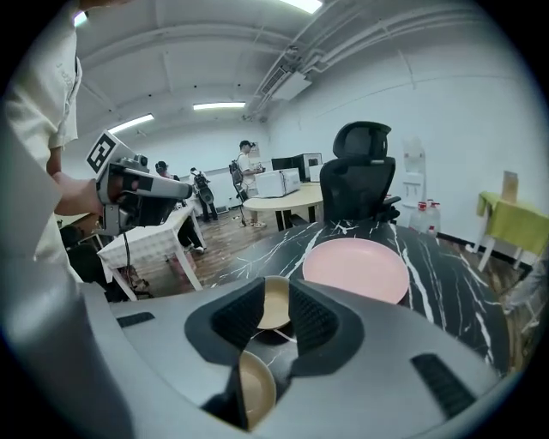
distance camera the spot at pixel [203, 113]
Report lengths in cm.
303.2

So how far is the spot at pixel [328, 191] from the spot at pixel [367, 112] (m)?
2.197

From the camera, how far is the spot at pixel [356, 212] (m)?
0.660

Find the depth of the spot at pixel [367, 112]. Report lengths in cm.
146.6

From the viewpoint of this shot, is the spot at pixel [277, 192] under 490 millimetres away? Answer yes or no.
no

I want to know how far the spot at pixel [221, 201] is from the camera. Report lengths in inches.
168.5

